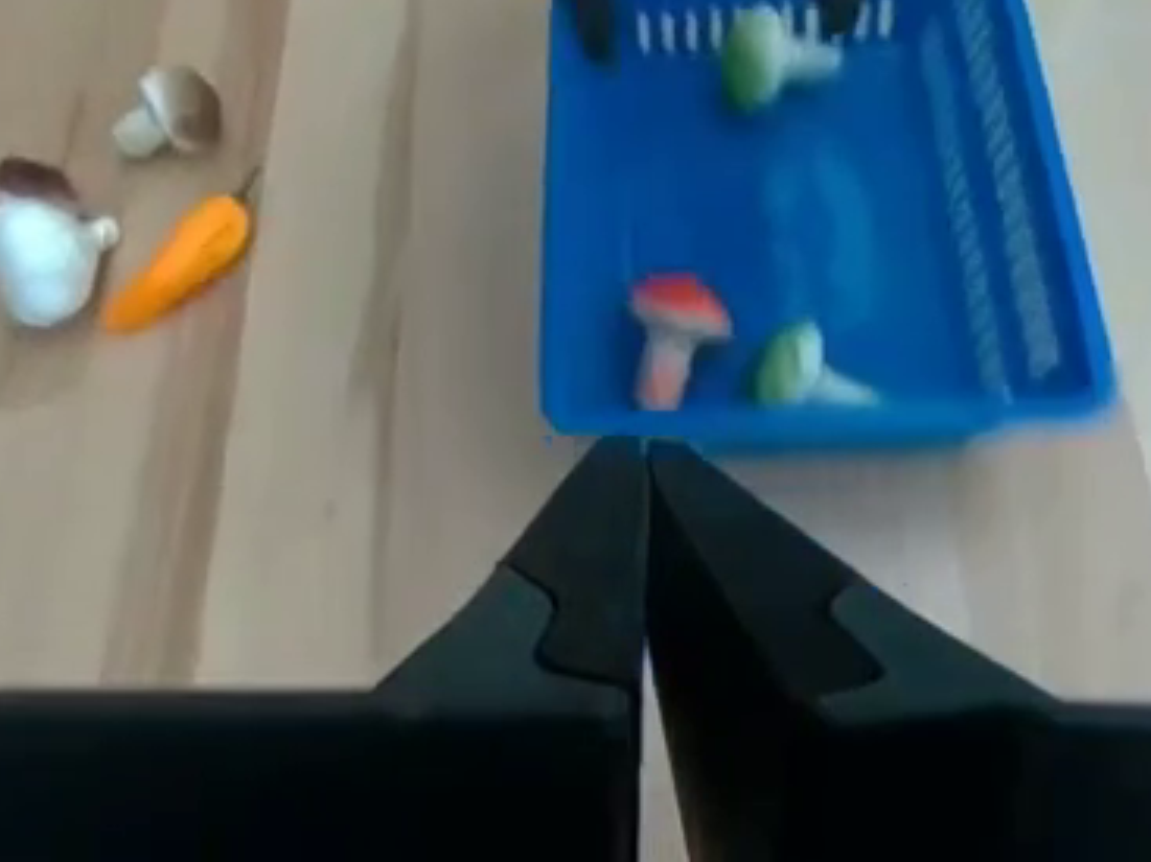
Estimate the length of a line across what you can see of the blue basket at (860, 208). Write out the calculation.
True size ≈ 11.2 cm
Edge pixels: (546, 192), (1054, 143)
Size in the image = sqrt((1054 - 546)^2 + (192 - 143)^2) = 510 px
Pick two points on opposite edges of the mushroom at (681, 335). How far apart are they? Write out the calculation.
True size ≈ 2.8 cm
Edge pixels: (677, 274), (685, 386)
Size in the image = sqrt((685 - 677)^2 + (386 - 274)^2) = 112 px
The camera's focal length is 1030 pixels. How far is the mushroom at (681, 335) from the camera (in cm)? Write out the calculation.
Distance from the camera = focal length * true size / size in the image = 1030 * 2.8 / 112 = 25.8 cm
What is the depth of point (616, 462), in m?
0.10
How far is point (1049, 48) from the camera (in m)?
0.30
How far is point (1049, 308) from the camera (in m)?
0.22
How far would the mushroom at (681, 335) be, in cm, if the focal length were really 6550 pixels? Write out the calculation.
Distance from the camera = focal length * true size / size in the image = 6550 * 2.8 / 112 = 163.8 cm
